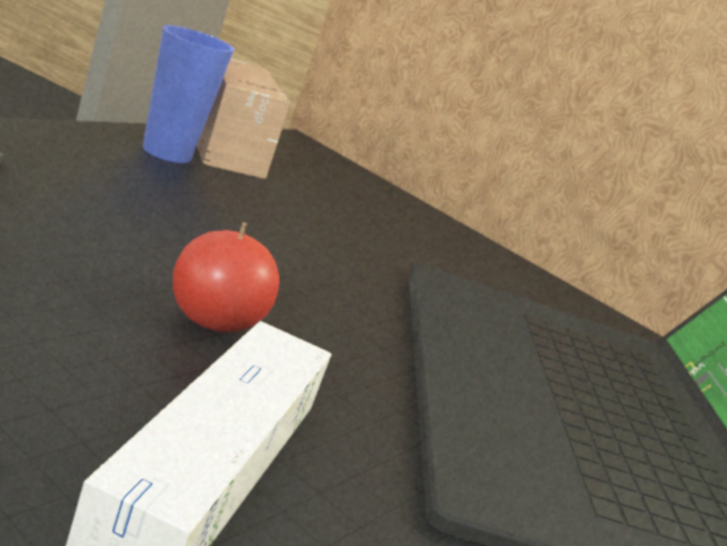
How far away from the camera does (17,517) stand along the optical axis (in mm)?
358

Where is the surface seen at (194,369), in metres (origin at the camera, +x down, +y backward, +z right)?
(0.055, -0.503, -0.095)

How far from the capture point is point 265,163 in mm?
850

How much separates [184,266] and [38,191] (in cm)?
18.9

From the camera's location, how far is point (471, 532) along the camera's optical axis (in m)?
0.441

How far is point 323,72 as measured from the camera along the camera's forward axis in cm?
104.5

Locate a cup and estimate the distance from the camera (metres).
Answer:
[184, 91], 0.780 metres

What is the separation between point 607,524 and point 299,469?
0.562ft

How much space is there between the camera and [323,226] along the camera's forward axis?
2.600ft

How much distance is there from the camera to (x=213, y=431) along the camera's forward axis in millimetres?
388

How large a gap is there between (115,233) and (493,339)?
0.286 meters

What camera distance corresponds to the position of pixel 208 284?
0.518 metres

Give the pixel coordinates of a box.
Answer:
(193, 464)

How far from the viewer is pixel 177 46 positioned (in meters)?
0.764

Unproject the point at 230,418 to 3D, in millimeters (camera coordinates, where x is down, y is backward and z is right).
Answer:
(66, -402, -60)

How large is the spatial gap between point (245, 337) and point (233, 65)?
486 millimetres
